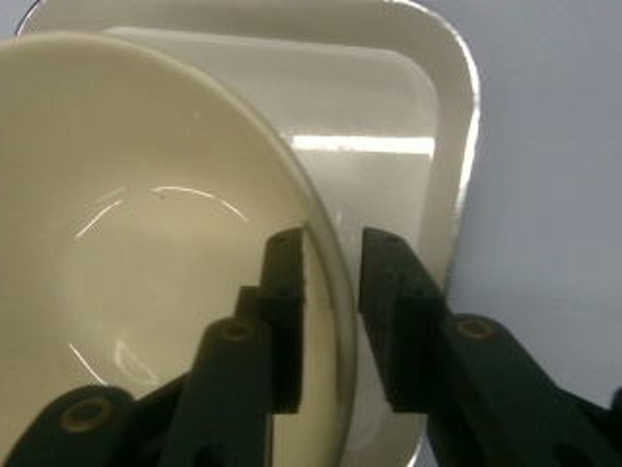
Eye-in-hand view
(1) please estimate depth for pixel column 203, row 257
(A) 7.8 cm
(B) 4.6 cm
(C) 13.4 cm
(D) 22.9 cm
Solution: C
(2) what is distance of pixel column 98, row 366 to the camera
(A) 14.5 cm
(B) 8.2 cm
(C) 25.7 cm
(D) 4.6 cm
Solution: A
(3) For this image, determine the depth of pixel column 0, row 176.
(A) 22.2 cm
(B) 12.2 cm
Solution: B
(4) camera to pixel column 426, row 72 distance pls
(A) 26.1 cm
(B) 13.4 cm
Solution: B
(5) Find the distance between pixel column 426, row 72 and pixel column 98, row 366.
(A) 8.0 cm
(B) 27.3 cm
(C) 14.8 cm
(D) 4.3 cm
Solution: C
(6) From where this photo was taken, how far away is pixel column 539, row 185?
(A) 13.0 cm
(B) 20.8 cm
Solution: A
